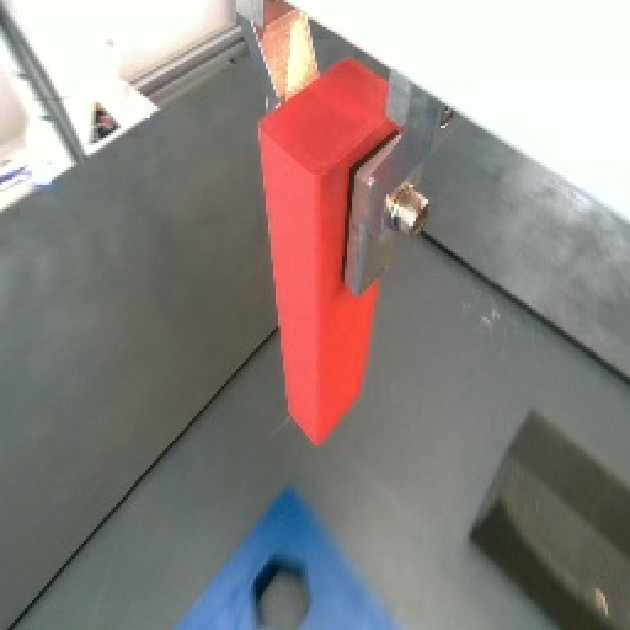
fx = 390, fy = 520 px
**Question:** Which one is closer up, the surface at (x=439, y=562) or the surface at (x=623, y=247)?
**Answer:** surface at (x=439, y=562)

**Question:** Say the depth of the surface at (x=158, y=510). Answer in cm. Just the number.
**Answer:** 35.6

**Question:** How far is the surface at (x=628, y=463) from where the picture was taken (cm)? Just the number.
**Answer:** 37.5

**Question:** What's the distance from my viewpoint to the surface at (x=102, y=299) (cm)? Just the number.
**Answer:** 34.2

